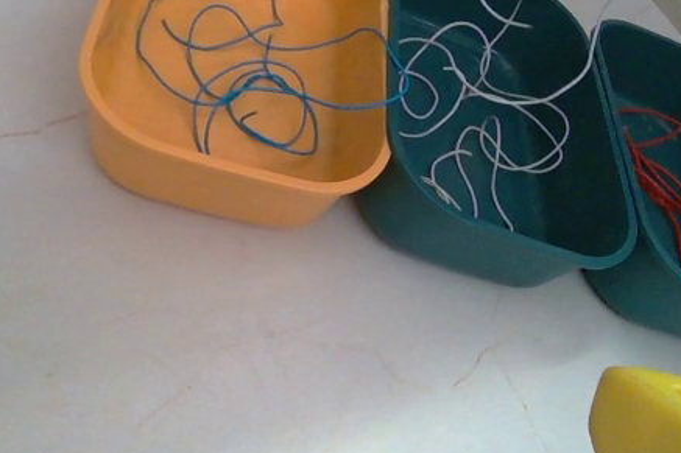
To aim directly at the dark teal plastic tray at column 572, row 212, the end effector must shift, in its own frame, down.
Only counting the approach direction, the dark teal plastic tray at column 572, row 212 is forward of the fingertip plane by 28 cm.
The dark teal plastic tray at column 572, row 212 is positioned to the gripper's right.
